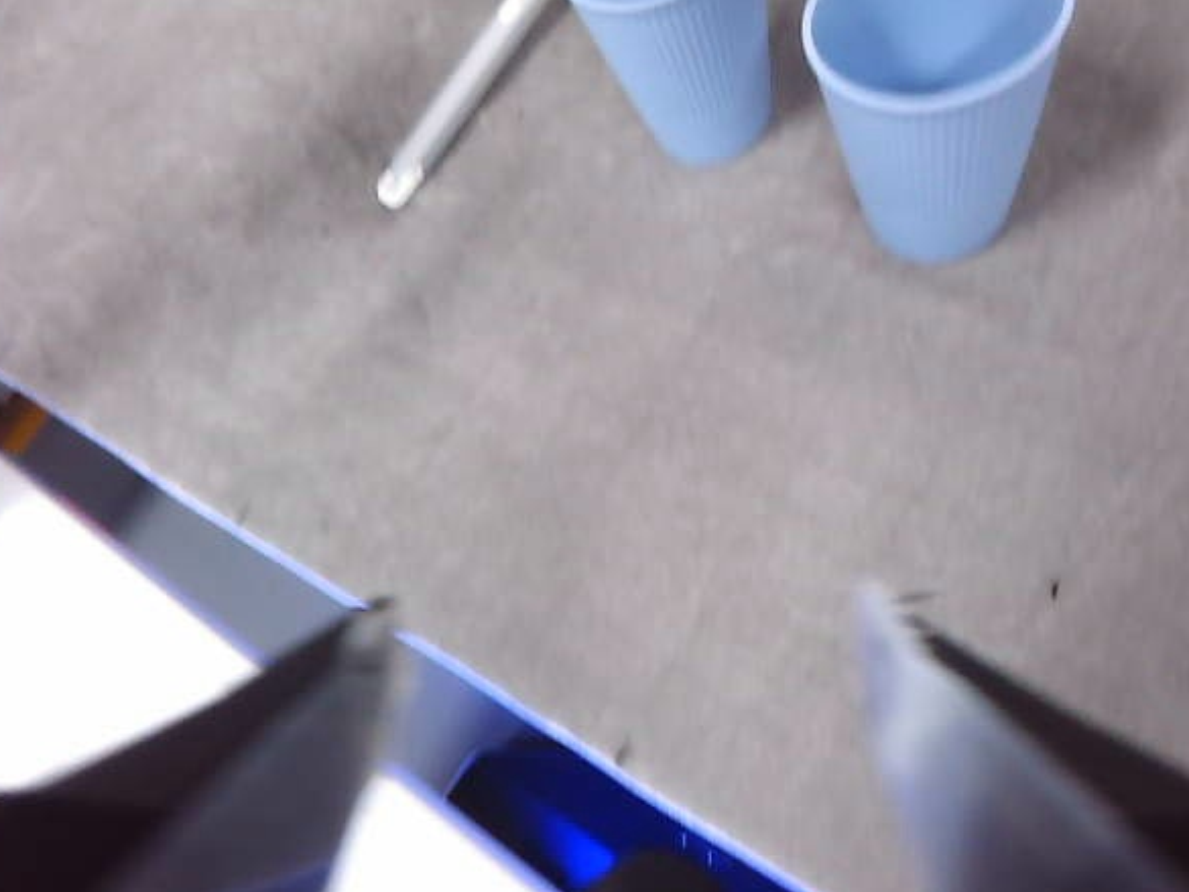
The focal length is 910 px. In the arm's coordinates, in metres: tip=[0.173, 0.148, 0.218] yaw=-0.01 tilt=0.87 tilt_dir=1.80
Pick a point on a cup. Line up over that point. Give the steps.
Cup: at (942, 114)
Where the gripper would land: (796, 788)
Offset right in the picture: about 0.068 m
Offset up in the picture: about 0.174 m
Picture right, in the arm's axes = (cos(yaw), sin(yaw)) = (cos(-0.01), sin(-0.01)) = (1.000, -0.010)
Picture up, in the arm's axes = (-sin(yaw), cos(yaw)) = (0.010, 1.000)
Move = offset right * picture right + offset up * picture up = 0.068 * (1.000, -0.010) + 0.174 * (0.010, 1.000) = (0.070, 0.173) m
New position = tip + move = (0.173, 0.148) + (0.070, 0.173) = (0.243, 0.321) m
Distance to move = sqrt(0.070^2 + 0.173^2) = 0.187 m
Already lined up (within 0.02 m)? 0.187 >= 0.02, so no
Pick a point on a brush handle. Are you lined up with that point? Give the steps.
Brush handle: at (462, 94)
Where the gripper would land: (796, 788)
Offset right in the picture: about -0.148 m
Offset up in the picture: about 0.344 m
Picture right, in the arm's axes = (cos(yaw), sin(yaw)) = (cos(-0.01), sin(-0.01)) = (1.000, -0.010)
Picture up, in the arm's axes = (-sin(yaw), cos(yaw)) = (0.010, 1.000)
Move = offset right * picture right + offset up * picture up = -0.148 * (1.000, -0.010) + 0.344 * (0.010, 1.000) = (-0.145, 0.345) m
New position = tip + move = (0.173, 0.148) + (-0.145, 0.345) = (0.028, 0.493) m
Distance to move = sqrt((-0.145)^2 + 0.345^2) = 0.374 m
Lined up (within 0.02 m)? 0.374 >= 0.02, so no
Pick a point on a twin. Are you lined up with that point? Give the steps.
Twin: at (681, 53)
Where the gripper would land: (796, 788)
Offset right in the picture: about -0.017 m
Offset up in the picture: about 0.257 m
Picture right, in the arm's axes = (cos(yaw), sin(yaw)) = (cos(-0.01), sin(-0.01)) = (1.000, -0.010)
Picture up, in the arm's axes = (-sin(yaw), cos(yaw)) = (0.010, 1.000)
Move = offset right * picture right + offset up * picture up = -0.017 * (1.000, -0.010) + 0.257 * (0.010, 1.000) = (-0.014, 0.257) m
New position = tip + move = (0.173, 0.148) + (-0.014, 0.257) = (0.159, 0.405) m
Distance to move = sqrt((-0.014)^2 + 0.257^2) = 0.257 m
Lined up (within 0.02 m)? 0.257 >= 0.02, so no
